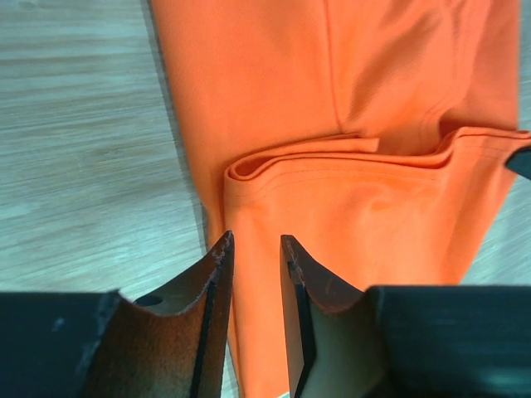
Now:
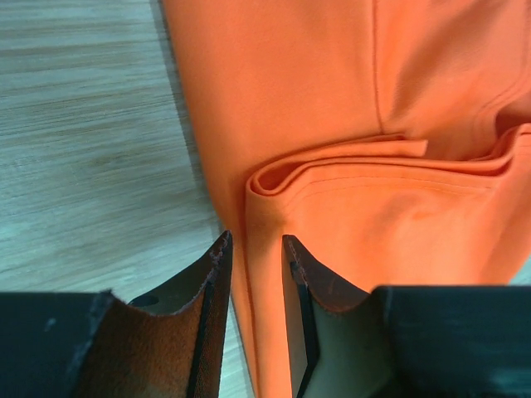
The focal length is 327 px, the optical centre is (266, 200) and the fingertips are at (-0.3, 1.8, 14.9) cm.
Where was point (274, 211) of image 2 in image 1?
[249, 197]
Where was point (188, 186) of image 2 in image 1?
[176, 175]
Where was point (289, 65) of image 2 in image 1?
[259, 75]
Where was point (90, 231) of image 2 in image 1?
[90, 213]
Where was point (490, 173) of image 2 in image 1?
[435, 166]
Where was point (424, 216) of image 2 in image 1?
[382, 208]
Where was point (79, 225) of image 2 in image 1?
[81, 206]
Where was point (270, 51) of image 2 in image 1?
[243, 64]
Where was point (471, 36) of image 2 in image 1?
[411, 55]
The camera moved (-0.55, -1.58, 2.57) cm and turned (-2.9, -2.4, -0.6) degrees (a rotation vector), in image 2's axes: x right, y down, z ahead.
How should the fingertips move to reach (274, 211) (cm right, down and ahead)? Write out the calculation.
Same point in image 1: (249, 197)
Lens distortion: small
Corrected for the turn = (249, 197) rotated by (2.9, 2.4, 0.6) degrees = (263, 180)
Disparity in y = 180 - 211 = -31 px
Pixels from centre = 180 - 200 = -20 px
Depth = (focal length * move down - pixels from centre * move ahead) / disparity = (327 * (-1.58) - (-20) * 2.57) / (-31) = (-516.66 - (-51.4)) / (-31) = -465.26 / (-31) = 15.0 cm
Right of the camera = (x - centre x) * depth / focal length = (274 - 266) * 15.0 / 327 = 0.4 cm
Down from the camera = (y - centre y) * depth / focal length = (211 - 200) * 15.0 / 327 = 0.5 cm
From the fingertips = (right, down, depth) - fingertips = (0.4, 0.5, 15.0) - (-0.3, 1.8, 14.9) = (0.7, -1.3, 0.1) cm
Between the fingers? maybe
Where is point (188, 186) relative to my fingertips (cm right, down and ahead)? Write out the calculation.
Same point in image 1: (176, 175)
Lens distortion: small
Corrected for the turn = (176, 175) rotated by (2.9, 2.4, 0.6) degrees = (191, 158)
Disparity in y = 158 - 186 = -28 px
Pixels from centre = 158 - 200 = -42 px
Depth = (focal length * move down - pixels from centre * move ahead) / disparity = (327 * (-1.58) - (-42) * 2.57) / (-28) = (-516.66 - (-107.94)) / (-28) = -408.72 / (-28) = 14.6 cm
Right of the camera = (x - centre x) * depth / focal length = (188 - 266) * 14.6 / 327 = -3.5 cm
Down from the camera = (y - centre y) * depth / focal length = (186 - 200) * 14.6 / 327 = -0.6 cm
From the fingertips = (right, down, depth) - fingertips = (-3.5, -0.6, 14.6) - (-0.3, 1.8, 14.9) = (-3.2, -2.4, -0.3) cm
Between the fingers? no
